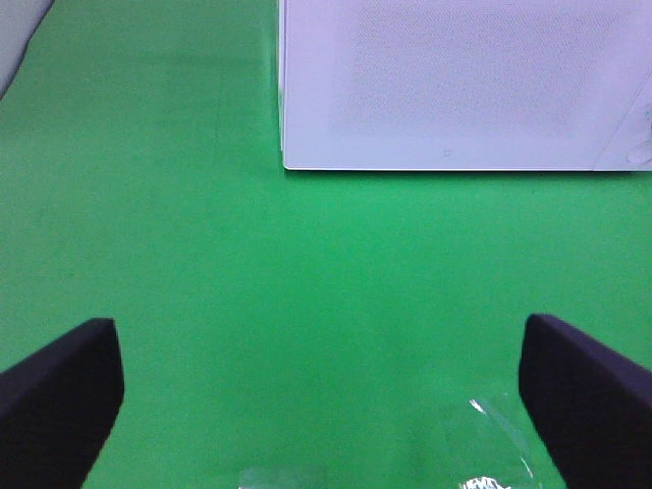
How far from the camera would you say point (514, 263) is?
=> Estimated at 484 mm.
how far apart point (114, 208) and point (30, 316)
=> I get 129 mm.
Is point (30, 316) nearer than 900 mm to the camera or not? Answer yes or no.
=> yes
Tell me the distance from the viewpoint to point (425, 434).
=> Somewhere near 373 mm.
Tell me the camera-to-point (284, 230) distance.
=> It's about 496 mm away.
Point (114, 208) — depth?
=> Its depth is about 503 mm.
